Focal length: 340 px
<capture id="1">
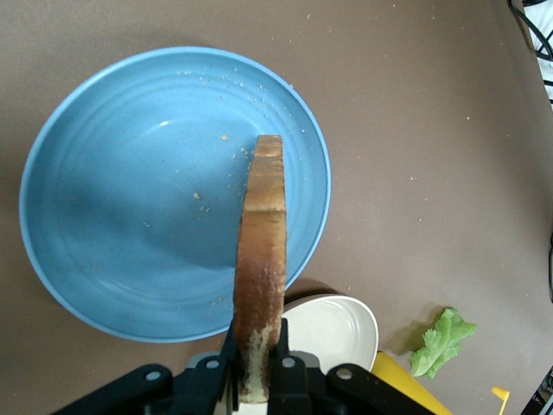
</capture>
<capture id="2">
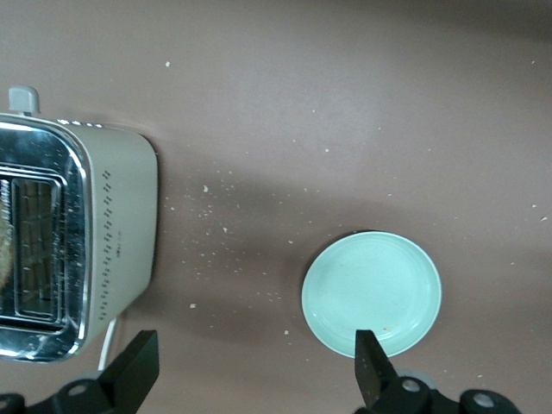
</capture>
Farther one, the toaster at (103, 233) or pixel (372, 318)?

Pixel (372, 318)

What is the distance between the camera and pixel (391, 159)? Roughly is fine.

467mm

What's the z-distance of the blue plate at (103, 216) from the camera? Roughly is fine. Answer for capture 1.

207mm

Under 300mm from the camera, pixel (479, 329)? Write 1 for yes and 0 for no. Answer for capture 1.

0

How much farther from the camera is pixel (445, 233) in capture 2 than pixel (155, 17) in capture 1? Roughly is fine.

290mm

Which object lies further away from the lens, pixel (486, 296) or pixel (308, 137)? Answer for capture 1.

Pixel (486, 296)

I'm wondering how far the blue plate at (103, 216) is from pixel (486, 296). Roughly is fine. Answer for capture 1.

591mm

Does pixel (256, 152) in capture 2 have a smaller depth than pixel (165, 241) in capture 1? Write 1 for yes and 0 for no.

0

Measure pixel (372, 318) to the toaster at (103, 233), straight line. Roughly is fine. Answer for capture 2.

390mm

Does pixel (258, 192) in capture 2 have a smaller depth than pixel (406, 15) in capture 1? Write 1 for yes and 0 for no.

0

